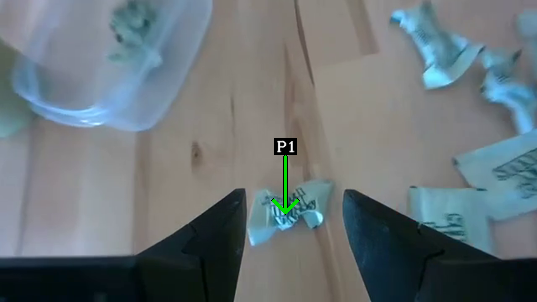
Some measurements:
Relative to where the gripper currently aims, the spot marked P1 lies 0.2 cm to the left and 2.2 cm down.
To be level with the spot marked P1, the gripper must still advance 2.7 cm.
